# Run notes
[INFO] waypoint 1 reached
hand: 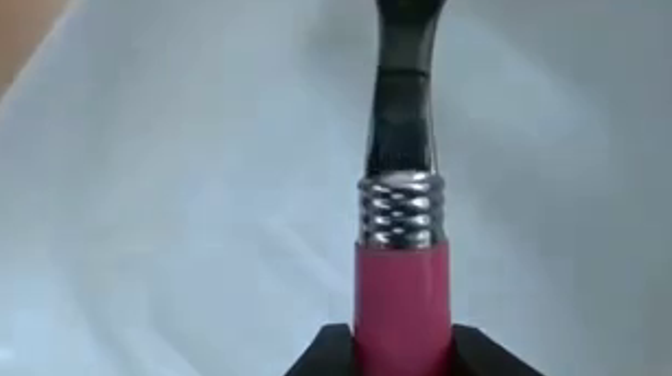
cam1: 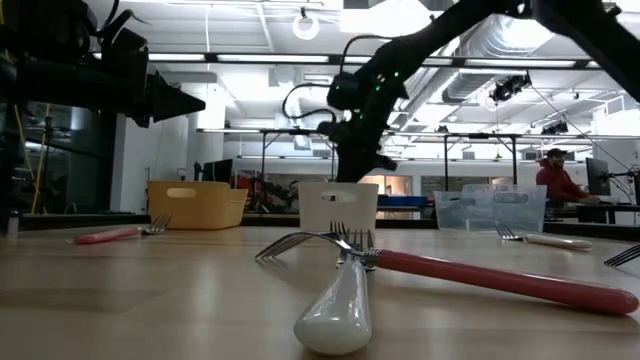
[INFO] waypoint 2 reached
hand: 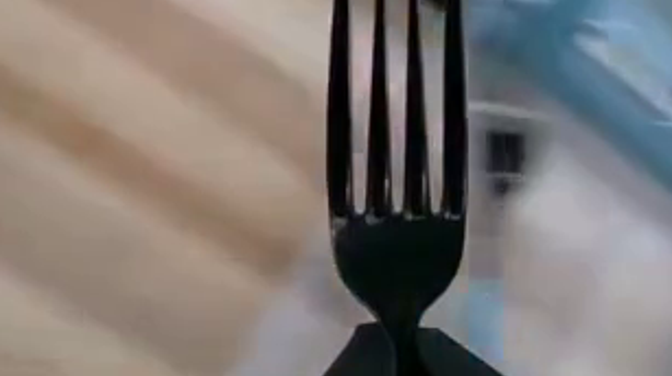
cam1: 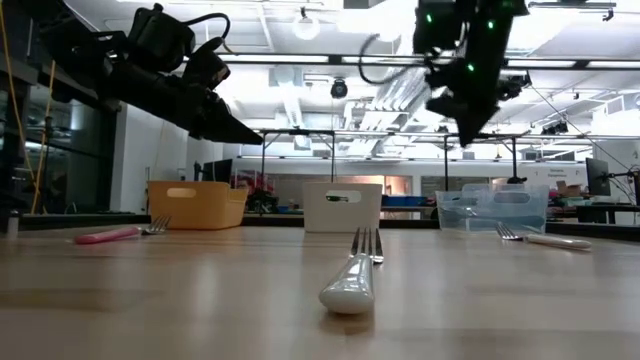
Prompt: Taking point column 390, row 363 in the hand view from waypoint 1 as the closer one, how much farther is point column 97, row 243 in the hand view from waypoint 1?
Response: 11.9 cm.

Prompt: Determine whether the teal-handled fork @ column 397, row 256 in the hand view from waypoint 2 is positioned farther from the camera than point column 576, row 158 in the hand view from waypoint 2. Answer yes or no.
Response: No.

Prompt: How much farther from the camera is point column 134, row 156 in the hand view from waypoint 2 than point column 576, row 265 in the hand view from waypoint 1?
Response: 8.1 cm.

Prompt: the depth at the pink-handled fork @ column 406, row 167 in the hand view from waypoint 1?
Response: 9.4 cm.

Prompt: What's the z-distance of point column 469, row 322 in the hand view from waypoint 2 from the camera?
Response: 28.3 cm.

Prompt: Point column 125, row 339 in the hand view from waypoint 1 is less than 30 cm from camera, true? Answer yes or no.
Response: Yes.

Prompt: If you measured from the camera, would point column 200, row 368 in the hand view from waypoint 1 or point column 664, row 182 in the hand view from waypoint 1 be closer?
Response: Point column 664, row 182 in the hand view from waypoint 1.

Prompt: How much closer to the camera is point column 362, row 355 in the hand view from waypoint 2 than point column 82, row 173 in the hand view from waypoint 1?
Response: 12.0 cm.

